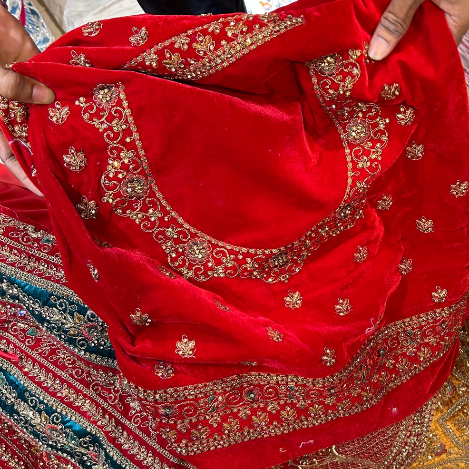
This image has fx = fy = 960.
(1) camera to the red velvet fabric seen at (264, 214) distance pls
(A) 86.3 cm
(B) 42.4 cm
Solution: (A)
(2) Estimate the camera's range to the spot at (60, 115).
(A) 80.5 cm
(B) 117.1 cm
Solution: (A)
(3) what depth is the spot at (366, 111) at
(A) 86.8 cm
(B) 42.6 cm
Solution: (A)
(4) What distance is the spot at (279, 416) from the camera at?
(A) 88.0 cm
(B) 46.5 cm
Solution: (A)
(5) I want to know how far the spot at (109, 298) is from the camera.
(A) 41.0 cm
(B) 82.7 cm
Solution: (B)
